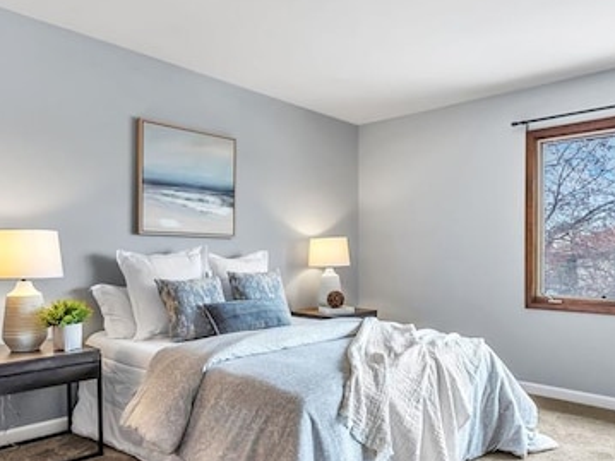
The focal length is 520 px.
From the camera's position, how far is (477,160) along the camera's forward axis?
178 inches

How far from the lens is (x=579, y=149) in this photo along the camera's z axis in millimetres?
4072

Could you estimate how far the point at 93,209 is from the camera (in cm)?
346

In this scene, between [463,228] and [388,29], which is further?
[463,228]

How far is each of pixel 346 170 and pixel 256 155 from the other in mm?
1176

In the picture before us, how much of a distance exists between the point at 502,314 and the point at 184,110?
9.88 feet

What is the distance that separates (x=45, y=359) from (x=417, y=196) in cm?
341

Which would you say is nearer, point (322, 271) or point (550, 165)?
point (550, 165)

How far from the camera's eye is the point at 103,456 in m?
2.84

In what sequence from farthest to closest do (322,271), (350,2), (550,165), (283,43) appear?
1. (322,271)
2. (550,165)
3. (283,43)
4. (350,2)

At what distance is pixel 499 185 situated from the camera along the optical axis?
436 cm

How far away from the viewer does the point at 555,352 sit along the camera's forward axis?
399cm

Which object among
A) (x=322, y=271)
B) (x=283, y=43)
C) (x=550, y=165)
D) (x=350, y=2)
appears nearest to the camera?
(x=350, y=2)

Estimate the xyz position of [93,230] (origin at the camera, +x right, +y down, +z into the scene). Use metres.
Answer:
(-1.39, 0.01, 3.45)

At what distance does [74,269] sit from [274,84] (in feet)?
6.86

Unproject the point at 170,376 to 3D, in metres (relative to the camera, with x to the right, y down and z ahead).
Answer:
(-0.62, 0.66, 2.36)

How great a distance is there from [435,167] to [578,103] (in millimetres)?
1256

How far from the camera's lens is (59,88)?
3325 millimetres

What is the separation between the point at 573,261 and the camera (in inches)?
159

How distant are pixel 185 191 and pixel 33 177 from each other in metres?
1.05

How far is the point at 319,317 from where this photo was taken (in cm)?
420

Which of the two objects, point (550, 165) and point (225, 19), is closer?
point (225, 19)

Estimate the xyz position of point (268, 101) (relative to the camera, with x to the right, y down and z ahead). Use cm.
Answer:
(-33, -110, 460)
